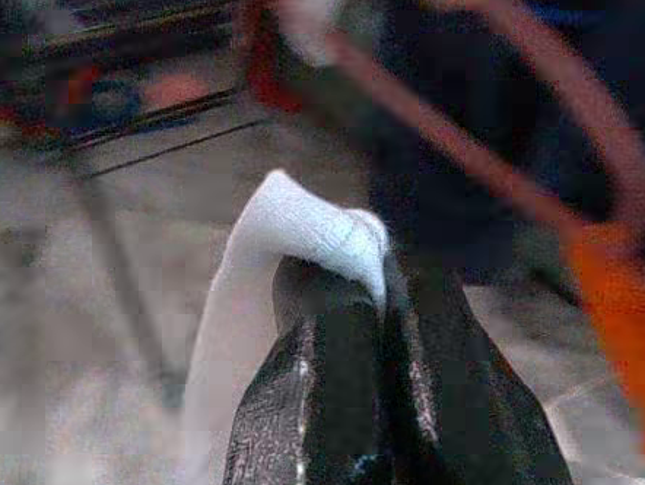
- distance from camera to the spot at pixel (86, 422) (cm): 86.6
- the spot at pixel (35, 411) z-depth (cm): 87.9
- depth to the spot at pixel (31, 344) (cm): 96.0
- 3D dist the spot at pixel (86, 422) to the spot at pixel (342, 341) (cm): 90.7
- the spot at pixel (342, 341) camera distance (cm): 6.7
- the spot at pixel (441, 269) camera distance (cm): 8.0
- the spot at pixel (35, 411) to the spot at pixel (375, 269) dist (cm): 94.0
